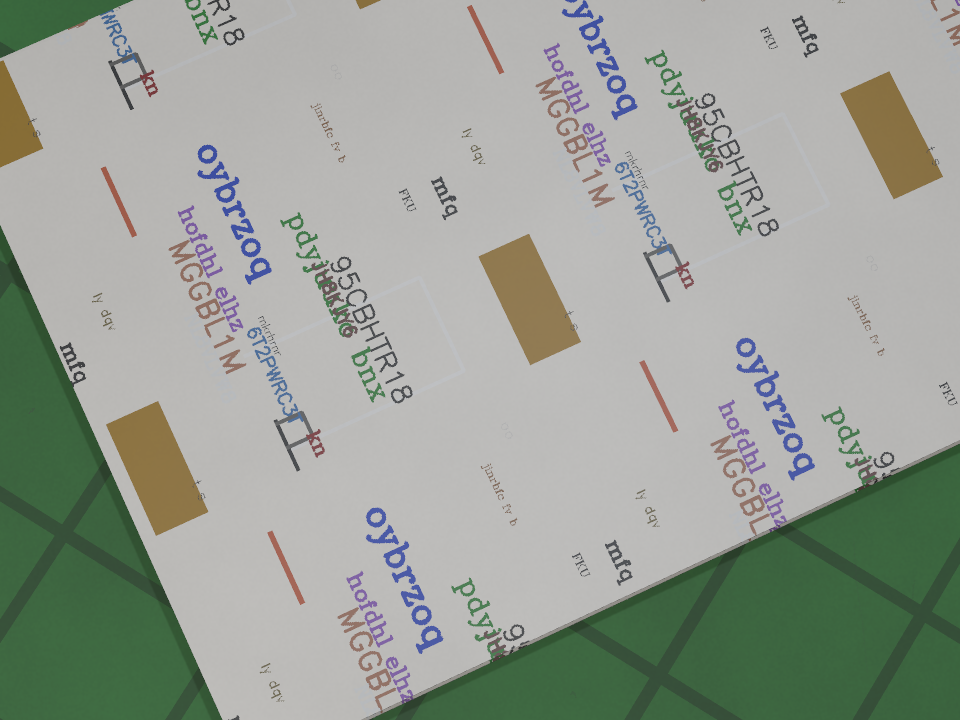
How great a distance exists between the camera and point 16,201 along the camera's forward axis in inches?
23.89

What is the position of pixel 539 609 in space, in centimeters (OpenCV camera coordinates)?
(1.2, 5.2, 59.3)

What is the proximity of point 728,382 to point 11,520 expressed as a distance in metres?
0.154

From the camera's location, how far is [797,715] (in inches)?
23.67

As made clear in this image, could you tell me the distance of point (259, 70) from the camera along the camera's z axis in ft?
2.013

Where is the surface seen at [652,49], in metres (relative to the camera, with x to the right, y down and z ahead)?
(0.037, -0.067, 0.617)

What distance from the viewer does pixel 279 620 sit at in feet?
1.940

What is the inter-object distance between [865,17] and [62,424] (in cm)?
19.4

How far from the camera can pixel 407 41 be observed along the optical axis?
0.616m

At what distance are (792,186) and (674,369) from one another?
0.048 metres

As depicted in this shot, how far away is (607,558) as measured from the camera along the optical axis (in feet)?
1.954

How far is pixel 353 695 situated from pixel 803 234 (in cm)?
13.6

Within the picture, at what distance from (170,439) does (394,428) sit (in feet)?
0.154

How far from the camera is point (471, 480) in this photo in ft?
1.962

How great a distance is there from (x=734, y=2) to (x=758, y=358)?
0.257ft

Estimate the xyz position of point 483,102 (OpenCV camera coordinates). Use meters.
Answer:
(0.001, -0.055, 0.613)

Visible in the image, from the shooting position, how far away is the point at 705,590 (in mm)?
606

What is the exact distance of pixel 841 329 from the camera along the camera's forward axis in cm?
60.6
